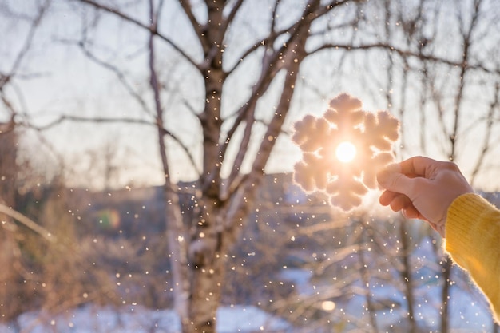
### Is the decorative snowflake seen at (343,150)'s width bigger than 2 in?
Yes

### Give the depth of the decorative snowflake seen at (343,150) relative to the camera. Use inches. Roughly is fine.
30 in

